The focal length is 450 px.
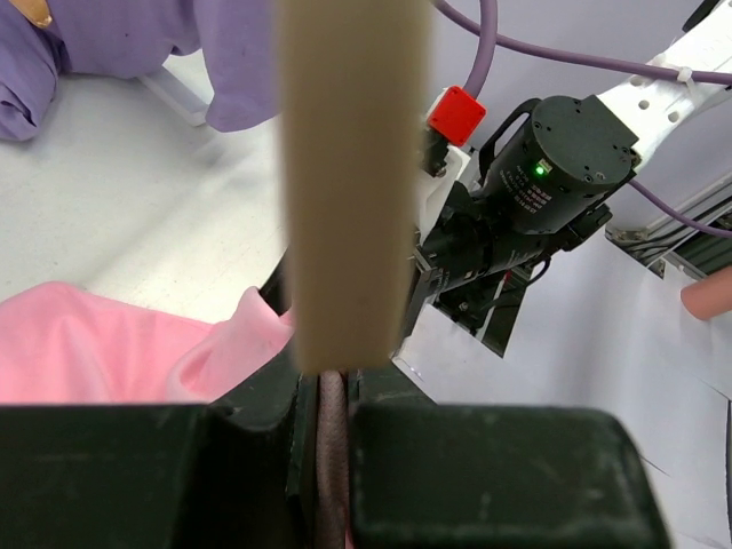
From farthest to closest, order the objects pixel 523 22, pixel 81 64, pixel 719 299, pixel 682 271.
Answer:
pixel 682 271
pixel 719 299
pixel 523 22
pixel 81 64

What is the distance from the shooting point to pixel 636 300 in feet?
2.424

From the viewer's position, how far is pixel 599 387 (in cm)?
61.9

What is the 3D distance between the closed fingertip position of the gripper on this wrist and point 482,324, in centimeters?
47.7

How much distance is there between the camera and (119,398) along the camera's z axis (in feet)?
1.298

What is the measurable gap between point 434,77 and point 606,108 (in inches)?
22.35

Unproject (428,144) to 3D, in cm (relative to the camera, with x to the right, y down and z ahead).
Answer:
(3.1, -5.9, 19.9)

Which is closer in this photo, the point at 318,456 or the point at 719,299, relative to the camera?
the point at 318,456

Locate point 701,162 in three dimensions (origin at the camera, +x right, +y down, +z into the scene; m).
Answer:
(0.525, -0.177, 0.676)

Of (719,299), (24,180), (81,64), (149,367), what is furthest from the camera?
(719,299)

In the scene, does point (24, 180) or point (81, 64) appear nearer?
point (24, 180)

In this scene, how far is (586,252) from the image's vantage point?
0.751m

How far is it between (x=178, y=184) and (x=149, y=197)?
0.038m

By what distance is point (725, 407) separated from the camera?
69.2cm

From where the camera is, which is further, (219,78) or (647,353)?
(647,353)

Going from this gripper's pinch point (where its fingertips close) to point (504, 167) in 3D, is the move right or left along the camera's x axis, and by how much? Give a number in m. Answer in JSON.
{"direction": "right", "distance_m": 0.088}

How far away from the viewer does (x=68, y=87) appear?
53.7cm

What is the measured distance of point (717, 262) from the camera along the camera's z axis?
0.822 m

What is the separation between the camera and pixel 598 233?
2.584ft

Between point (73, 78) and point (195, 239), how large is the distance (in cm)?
26.6

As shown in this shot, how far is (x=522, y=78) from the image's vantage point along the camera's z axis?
2.332 ft

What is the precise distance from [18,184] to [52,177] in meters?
0.030

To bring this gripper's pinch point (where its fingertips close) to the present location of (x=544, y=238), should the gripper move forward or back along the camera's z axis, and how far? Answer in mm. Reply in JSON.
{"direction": "forward", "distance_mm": 148}

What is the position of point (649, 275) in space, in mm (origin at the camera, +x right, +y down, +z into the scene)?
(515, -7, 784)

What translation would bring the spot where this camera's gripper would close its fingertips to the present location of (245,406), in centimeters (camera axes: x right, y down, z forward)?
(-1.4, 0.5, -7.2)

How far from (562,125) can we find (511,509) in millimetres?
245

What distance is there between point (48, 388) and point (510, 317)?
53.5 cm
